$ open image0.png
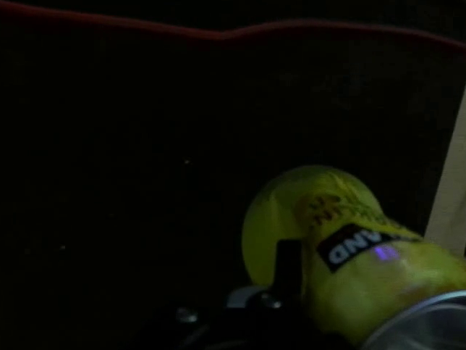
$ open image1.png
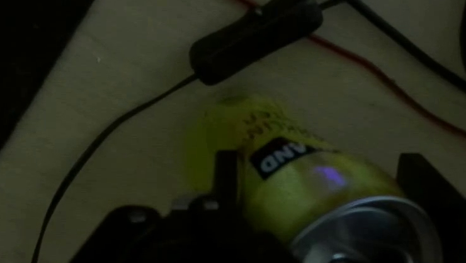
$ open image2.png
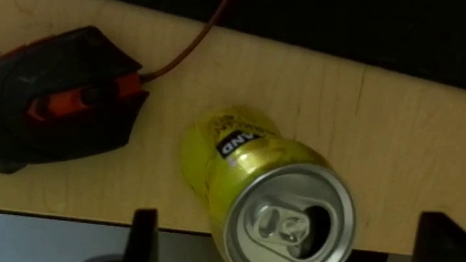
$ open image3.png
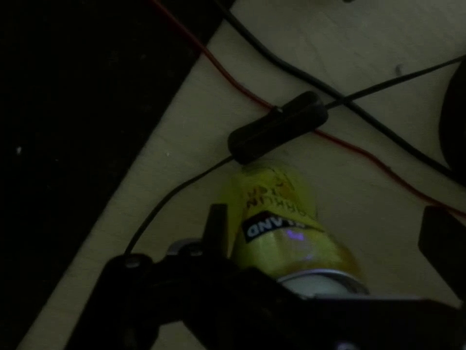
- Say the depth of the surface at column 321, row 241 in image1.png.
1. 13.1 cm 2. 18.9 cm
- 1
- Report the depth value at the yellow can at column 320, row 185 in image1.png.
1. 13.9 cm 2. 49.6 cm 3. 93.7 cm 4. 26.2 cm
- 1
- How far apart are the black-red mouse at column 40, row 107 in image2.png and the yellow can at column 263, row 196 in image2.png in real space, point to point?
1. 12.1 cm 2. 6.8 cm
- 1
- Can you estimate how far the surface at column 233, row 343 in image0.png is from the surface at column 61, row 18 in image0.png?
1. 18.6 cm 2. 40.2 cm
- 1
